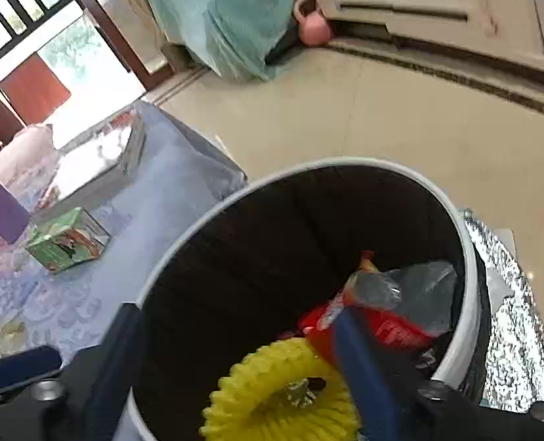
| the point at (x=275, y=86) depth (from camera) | 163.5 cm |
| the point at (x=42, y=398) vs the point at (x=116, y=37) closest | The point at (x=42, y=398) |
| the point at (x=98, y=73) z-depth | 324.7 cm |
